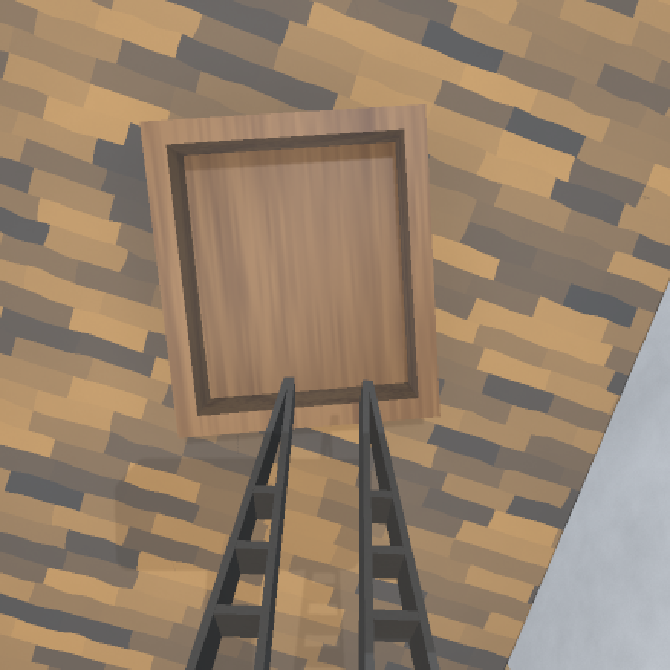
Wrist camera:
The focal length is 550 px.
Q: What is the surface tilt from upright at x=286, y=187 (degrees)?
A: approximately 90°
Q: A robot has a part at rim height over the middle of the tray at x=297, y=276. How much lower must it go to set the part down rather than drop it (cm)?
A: approximately 2.6 cm
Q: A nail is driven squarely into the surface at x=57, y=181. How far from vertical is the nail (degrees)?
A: approximately 0°
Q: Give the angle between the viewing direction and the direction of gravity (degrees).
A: approximately 9°
